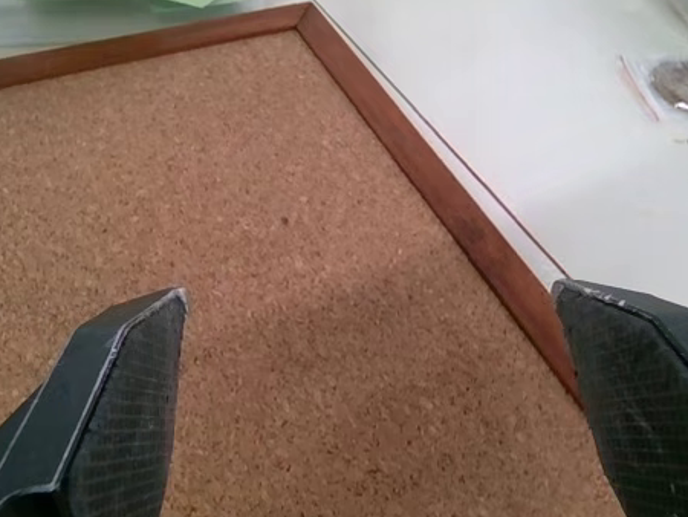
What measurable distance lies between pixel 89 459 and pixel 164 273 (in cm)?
15.7

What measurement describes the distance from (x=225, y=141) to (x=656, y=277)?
18.3cm

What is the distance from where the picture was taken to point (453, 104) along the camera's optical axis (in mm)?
290

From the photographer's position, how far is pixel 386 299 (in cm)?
21.8

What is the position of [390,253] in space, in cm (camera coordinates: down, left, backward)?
(-0.2, -1.8, -23.2)

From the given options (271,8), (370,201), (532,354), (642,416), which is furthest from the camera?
(271,8)

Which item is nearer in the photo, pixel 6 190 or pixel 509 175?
pixel 6 190

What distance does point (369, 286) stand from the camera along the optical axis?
221 mm

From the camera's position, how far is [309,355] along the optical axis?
200mm

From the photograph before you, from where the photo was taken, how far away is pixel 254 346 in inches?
7.84

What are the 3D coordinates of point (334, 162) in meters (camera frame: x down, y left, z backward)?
(-0.041, 0.005, -0.258)

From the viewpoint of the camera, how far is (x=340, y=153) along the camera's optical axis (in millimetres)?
262

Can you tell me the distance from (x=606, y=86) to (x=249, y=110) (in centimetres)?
18.4

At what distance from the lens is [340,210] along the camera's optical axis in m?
0.242

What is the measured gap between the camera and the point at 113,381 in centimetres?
6.9

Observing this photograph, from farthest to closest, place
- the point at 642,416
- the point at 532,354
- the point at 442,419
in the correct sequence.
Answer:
the point at 532,354 → the point at 442,419 → the point at 642,416

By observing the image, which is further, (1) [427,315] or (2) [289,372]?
(1) [427,315]

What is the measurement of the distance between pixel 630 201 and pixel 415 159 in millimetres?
94

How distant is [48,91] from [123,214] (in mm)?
86

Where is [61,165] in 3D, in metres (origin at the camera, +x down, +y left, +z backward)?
(-0.038, 0.114, -0.238)

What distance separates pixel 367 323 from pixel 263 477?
0.065m

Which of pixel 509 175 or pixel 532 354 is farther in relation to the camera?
pixel 509 175

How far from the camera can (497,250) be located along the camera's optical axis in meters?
0.236
